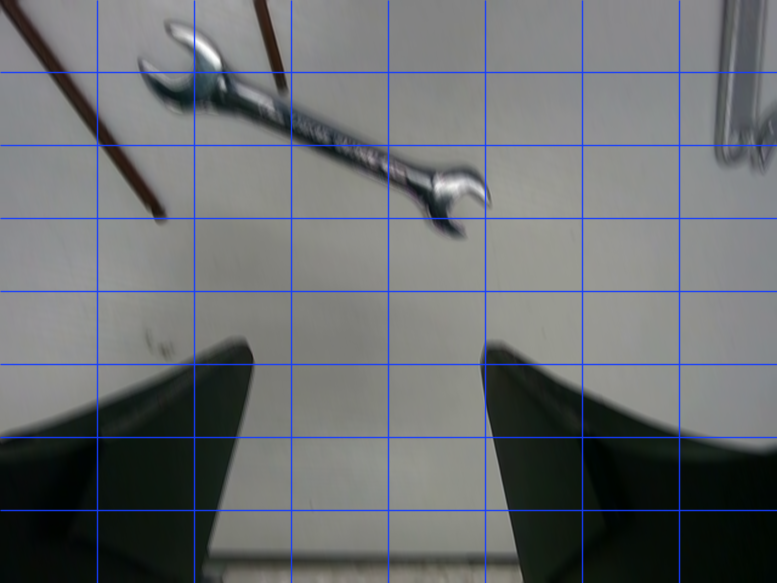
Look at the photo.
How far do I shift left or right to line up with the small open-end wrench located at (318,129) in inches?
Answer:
left 1.1 inches
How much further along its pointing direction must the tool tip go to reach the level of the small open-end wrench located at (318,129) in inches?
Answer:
approximately 5.0 inches
